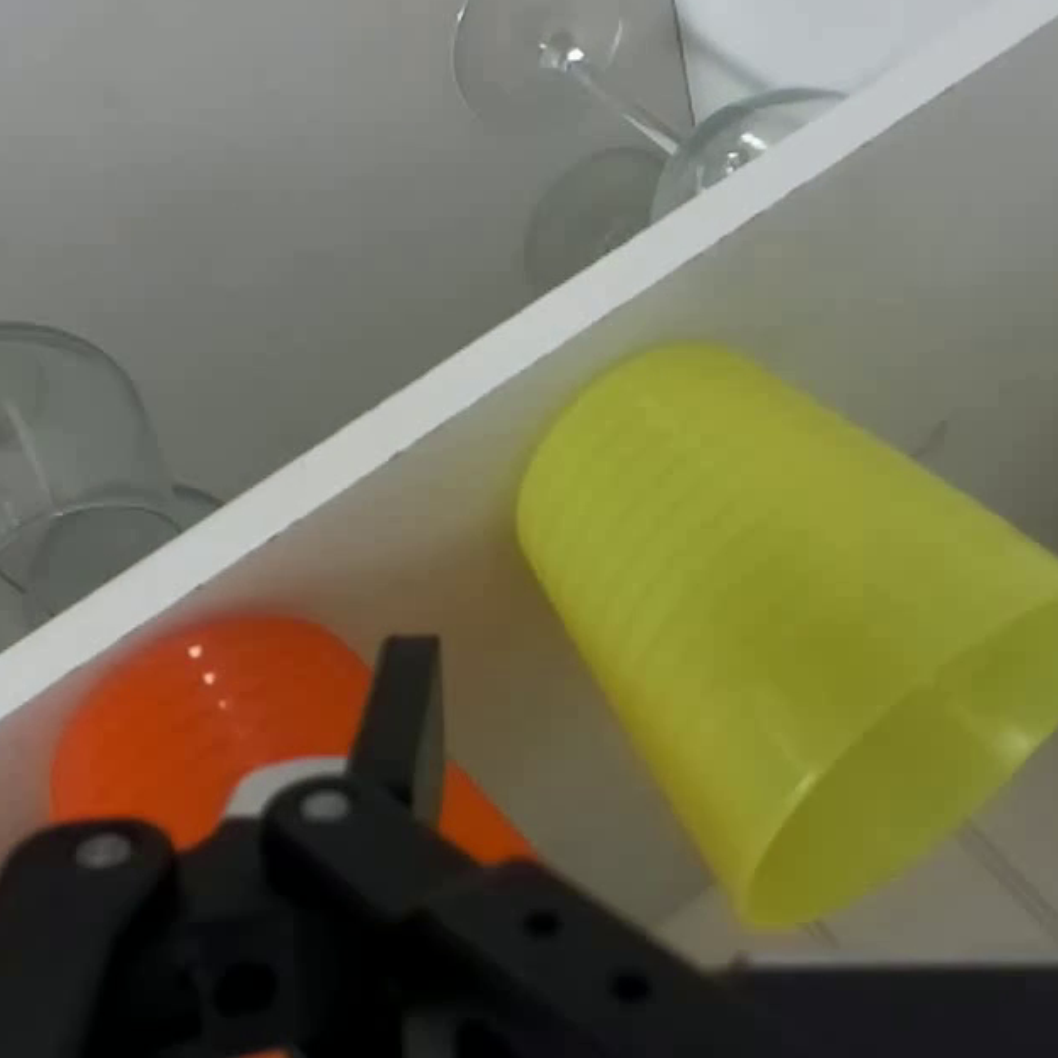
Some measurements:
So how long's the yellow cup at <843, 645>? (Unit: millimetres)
Approximately 100 millimetres.
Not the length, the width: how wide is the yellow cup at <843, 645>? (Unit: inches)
Probably around 2.5 inches.
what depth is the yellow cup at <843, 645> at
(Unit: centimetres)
Looks like 17.7 centimetres.
